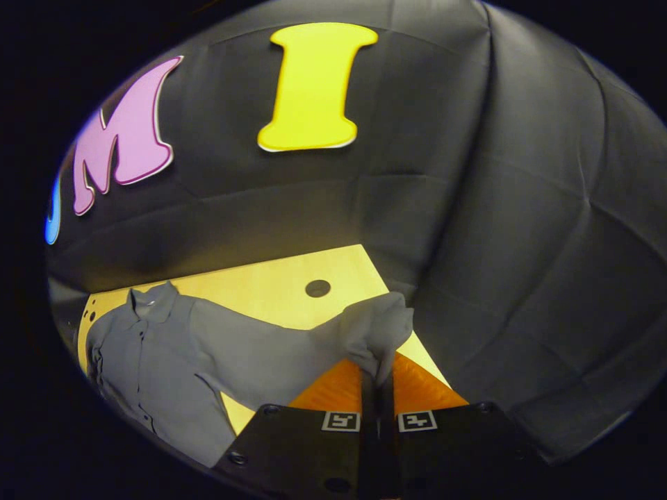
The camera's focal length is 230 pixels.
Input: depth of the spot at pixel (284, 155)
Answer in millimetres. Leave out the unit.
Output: 354
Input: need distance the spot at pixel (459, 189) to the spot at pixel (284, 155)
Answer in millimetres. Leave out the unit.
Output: 379
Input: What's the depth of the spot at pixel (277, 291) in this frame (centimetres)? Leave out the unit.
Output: 46.1
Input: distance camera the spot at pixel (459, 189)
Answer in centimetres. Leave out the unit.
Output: 42.8
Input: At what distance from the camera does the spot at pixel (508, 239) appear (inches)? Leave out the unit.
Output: 13.9
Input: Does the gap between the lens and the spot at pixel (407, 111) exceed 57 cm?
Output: no
